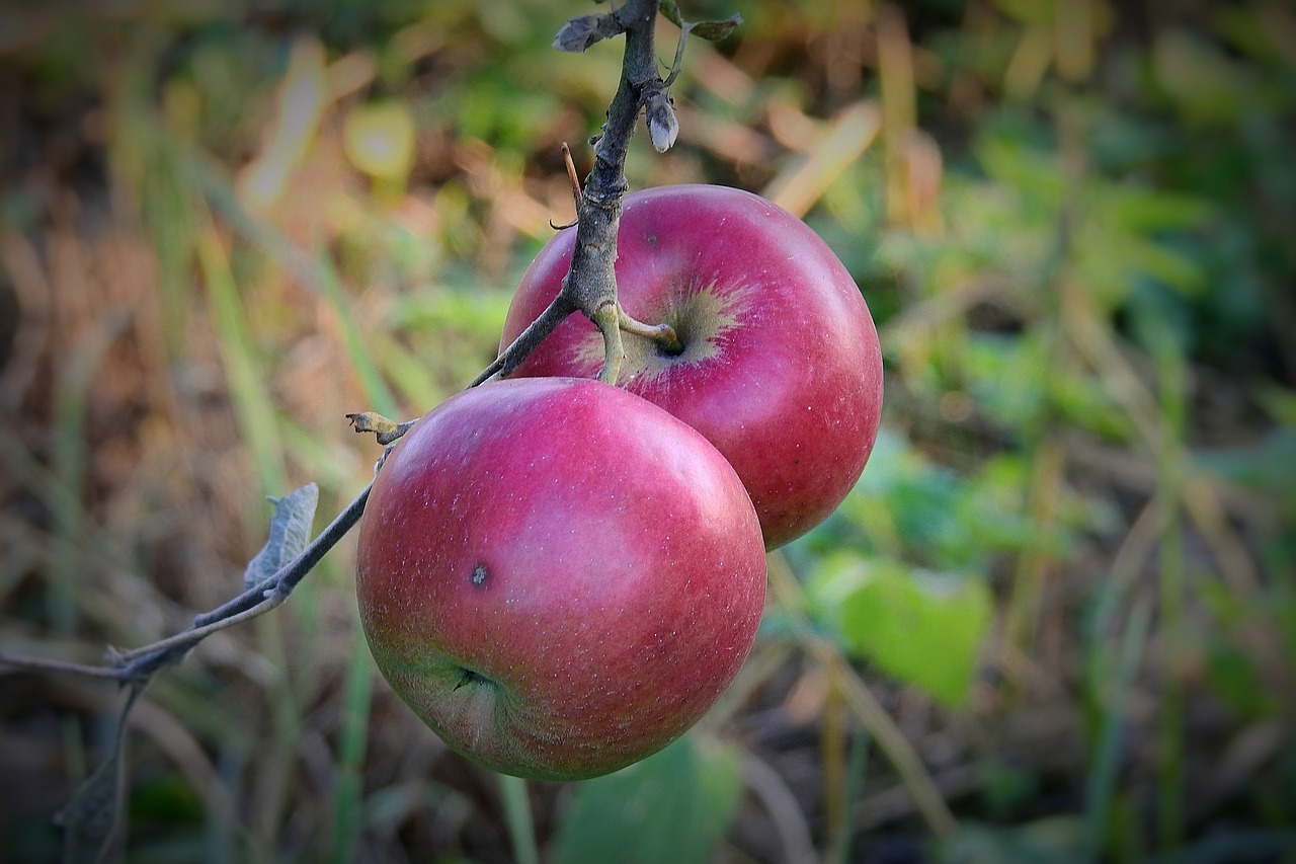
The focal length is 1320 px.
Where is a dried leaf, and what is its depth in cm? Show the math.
Pixel: (284, 535)
Edge pixels: (245, 590), (314, 484)
Apparent span = √((314 − 245)² + (590 − 484)²) = 126 px
Physical span ≈ 2.2 cm
Depth = focal length × physical span ÷ apparent span = 1320 × 2.2 ÷ 126 = 23.0 cm
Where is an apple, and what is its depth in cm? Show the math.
Pixel: (559, 576)
Edge pixels: (373, 490), (741, 661)
Apparent span = √((741 − 373)² + (661 − 490)²) = 406 px
Physical span ≈ 6.4 cm
Depth = focal length × physical span ÷ apparent span = 1320 × 6.4 ÷ 406 = 20.8 cm
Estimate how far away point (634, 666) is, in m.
0.205
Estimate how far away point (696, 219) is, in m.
0.238
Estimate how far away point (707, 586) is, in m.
0.208
